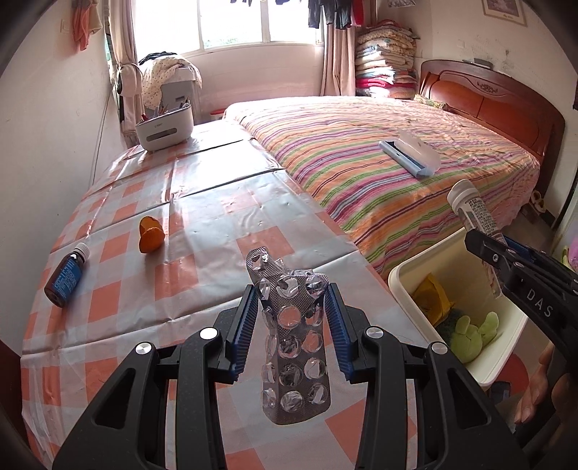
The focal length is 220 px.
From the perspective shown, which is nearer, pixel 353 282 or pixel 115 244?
pixel 353 282

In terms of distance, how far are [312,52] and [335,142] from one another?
2613mm

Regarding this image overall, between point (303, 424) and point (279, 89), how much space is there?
2925mm

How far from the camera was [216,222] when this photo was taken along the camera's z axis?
303 mm

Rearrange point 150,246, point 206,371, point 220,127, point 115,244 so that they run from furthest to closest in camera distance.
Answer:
point 220,127, point 115,244, point 150,246, point 206,371

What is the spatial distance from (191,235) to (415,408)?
1.044 ft

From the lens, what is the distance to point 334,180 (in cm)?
39.0

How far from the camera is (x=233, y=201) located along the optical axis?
34.2 cm

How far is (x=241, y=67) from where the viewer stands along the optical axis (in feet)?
6.434

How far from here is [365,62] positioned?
1.948 metres

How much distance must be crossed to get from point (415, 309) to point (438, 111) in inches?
77.90

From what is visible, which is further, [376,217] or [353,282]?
[376,217]

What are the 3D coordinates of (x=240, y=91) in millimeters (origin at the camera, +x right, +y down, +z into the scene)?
(-584, -1706, 2142)

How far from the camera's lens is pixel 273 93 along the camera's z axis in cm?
229.8

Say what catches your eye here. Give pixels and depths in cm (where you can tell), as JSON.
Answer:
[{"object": "brown bottle", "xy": [67, 277]}, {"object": "counter", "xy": [188, 217], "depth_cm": 31.8}, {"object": "orange peel", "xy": [150, 237], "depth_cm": 24.6}, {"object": "emptied blister pack", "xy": [294, 347], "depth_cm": 9.7}, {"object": "bed", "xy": [397, 170], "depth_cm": 39.5}, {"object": "bin", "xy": [405, 289]}]

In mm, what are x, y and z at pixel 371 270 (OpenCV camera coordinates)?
(87, 35, 228)

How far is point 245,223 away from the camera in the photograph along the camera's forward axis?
0.296 metres

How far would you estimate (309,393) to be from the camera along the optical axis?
0.292 feet
